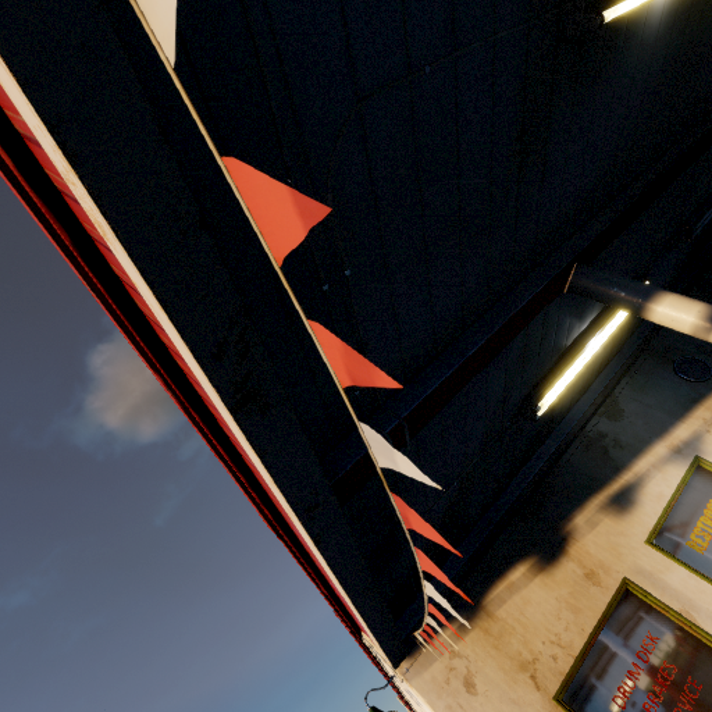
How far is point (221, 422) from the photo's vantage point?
2.42m

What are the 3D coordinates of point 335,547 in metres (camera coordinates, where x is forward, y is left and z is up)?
(2.84, 0.12, -1.24)

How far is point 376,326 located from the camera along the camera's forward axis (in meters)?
2.67

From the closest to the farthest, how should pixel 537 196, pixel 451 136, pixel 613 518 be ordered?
pixel 451 136, pixel 537 196, pixel 613 518

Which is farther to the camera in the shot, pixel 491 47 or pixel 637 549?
pixel 637 549

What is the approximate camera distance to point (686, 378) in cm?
712

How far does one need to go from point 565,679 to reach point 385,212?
5438 millimetres

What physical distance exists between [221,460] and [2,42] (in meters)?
2.20

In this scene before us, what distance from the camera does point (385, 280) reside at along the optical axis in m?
2.55

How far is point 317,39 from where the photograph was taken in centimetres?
172

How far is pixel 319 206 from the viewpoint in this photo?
0.97 metres

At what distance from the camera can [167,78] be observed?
147cm

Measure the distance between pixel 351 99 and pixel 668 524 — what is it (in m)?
6.61

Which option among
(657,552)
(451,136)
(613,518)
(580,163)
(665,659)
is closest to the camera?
(451,136)

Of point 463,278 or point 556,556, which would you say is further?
point 556,556

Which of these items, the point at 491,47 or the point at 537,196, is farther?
the point at 537,196

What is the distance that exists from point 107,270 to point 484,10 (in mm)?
2143

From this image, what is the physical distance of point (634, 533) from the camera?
5.63 meters

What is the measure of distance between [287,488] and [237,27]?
6.17 feet

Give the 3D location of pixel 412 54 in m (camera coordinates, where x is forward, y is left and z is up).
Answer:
(2.04, -0.26, 1.35)

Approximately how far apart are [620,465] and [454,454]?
3671mm

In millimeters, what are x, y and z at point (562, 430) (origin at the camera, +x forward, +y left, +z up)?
(6741, -3281, -1183)

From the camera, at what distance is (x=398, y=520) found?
4.09m
